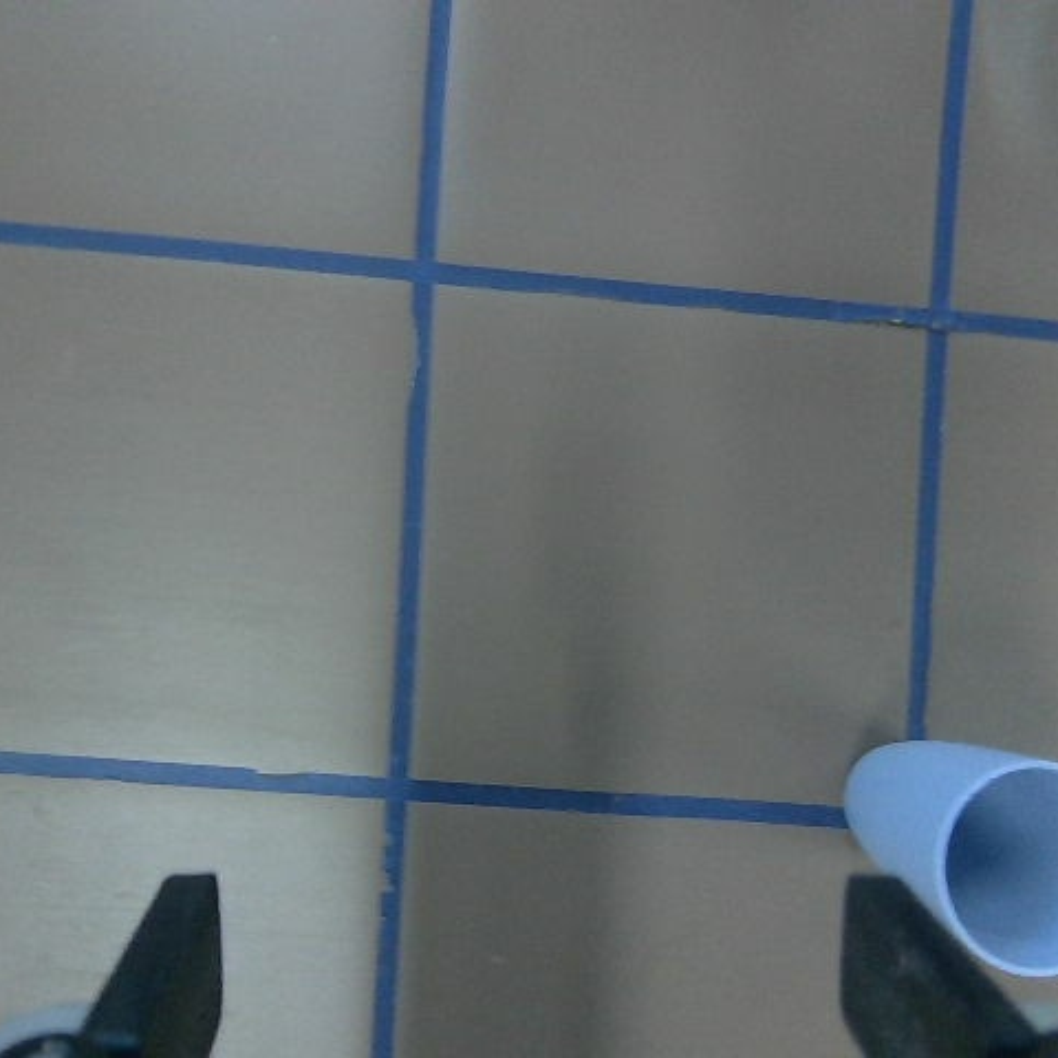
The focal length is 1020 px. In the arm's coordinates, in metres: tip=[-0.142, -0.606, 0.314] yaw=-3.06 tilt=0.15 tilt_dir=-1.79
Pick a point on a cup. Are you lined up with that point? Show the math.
Cup: pixel (1015, 847)
Spot straight below the gripper: (443, 678)
Gap right in the image ≈ 0.256 m
Gap up in the image ≈ -0.077 m
Image right, in the arm's axes = (cos(yaw), sin(yaw)) = (cos(-3.06), sin(-3.06)) = (-0.997, -0.082)
Image up, in the arm's axes = (-sin(yaw), cos(yaw)) = (0.082, -0.997)
Move = gap right * image right + gap up * image up = 0.256 * (-0.997, -0.082) + (-0.077) * (0.082, -0.997) = (-0.262, 0.056) m
Goal = tip + move = (-0.142, -0.606) + (-0.262, 0.056) = (-0.404, -0.550) m
Length of the move = sqrt((-0.262)^2 + 0.056^2) = 0.268 m
Lined up (within 0.02 m)? 0.268 >= 0.02, so no
